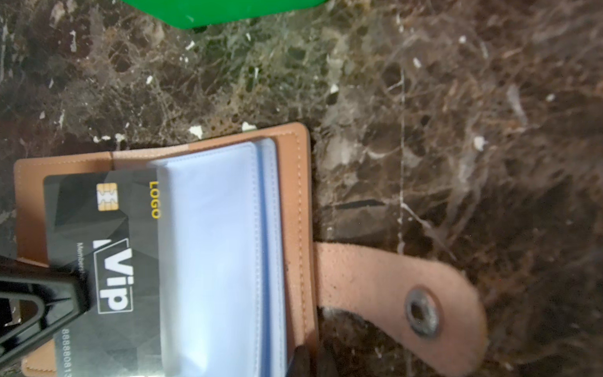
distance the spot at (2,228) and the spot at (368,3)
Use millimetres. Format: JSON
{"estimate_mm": 276}
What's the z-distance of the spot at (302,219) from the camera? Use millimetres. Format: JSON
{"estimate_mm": 94}
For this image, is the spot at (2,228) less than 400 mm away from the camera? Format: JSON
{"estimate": true}
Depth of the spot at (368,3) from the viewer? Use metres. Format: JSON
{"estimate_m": 0.094}
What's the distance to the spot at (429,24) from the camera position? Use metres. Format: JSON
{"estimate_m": 0.085}
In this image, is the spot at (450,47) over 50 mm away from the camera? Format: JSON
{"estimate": true}
